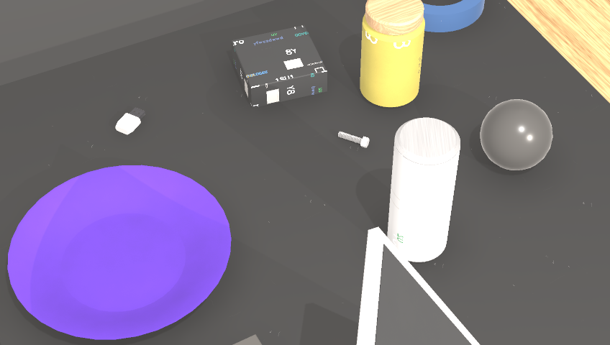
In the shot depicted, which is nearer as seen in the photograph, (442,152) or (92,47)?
(442,152)

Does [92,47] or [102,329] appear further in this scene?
[92,47]

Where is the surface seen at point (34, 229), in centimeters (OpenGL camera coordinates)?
(-24.0, -5.1, -93.5)

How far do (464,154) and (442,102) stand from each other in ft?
0.242

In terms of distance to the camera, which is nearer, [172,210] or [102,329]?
[102,329]

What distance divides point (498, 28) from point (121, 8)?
42.7 centimetres

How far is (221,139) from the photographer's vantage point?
1.034 meters

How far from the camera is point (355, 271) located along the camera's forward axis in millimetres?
923

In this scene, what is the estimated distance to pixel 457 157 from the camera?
848 mm

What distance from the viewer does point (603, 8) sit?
8.681 ft

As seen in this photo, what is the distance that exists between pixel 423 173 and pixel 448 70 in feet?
0.941

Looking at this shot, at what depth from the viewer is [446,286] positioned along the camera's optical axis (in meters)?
0.911

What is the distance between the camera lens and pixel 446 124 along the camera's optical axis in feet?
2.806

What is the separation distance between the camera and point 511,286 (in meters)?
0.910

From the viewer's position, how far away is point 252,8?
3.841 ft

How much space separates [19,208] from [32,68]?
0.921 ft

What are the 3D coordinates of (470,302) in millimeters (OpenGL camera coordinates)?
(142, -111, -899)
